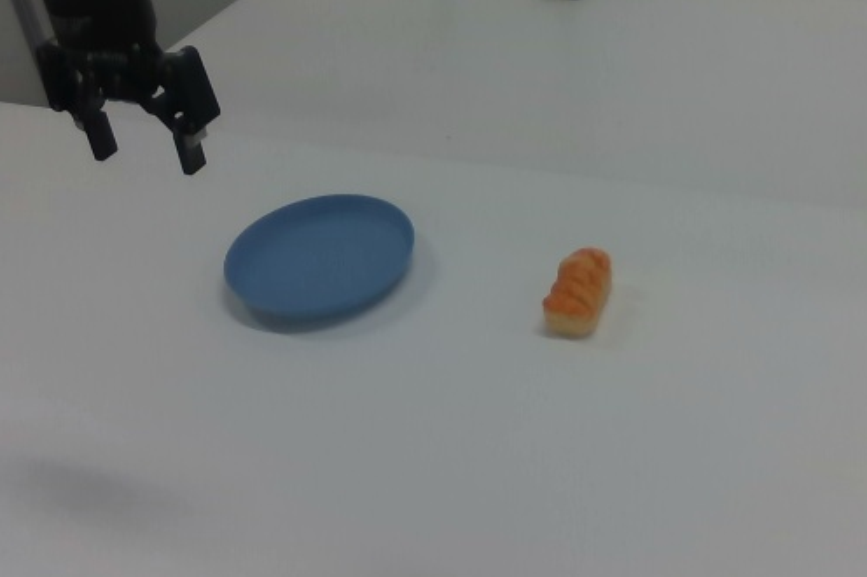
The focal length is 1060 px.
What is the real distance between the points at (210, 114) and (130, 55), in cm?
7.3
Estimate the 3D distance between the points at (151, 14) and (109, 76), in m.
0.062
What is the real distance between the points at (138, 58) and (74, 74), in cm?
9.9
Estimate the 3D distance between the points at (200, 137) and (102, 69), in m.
0.090
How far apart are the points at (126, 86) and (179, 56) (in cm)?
5.2
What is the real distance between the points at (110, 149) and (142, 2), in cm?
15.6
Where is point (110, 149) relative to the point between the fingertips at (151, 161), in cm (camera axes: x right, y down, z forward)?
-3.9, -1.1, 1.7
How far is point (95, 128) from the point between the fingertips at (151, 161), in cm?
5.3
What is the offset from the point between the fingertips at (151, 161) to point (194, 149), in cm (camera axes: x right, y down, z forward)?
4.6, -0.8, -3.9
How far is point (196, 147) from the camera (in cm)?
83.6
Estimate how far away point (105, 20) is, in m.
0.769
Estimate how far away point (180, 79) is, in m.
0.789
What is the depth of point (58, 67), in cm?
84.1
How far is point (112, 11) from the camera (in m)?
0.769
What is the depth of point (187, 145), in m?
0.833
